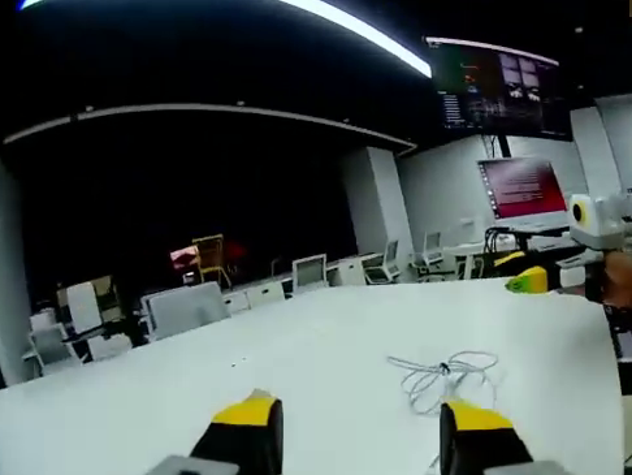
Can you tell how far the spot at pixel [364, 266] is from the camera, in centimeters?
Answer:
Approximately 351.7 cm.
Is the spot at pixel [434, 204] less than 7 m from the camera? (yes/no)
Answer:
yes
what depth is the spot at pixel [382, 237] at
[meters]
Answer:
It's 4.150 m away.
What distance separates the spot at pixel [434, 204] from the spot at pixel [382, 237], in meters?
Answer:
About 1.336 m, straight-line.
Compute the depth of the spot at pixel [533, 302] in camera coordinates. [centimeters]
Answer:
The depth is 41.1 cm.
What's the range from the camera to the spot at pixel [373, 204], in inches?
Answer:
It's 166.2 in away.
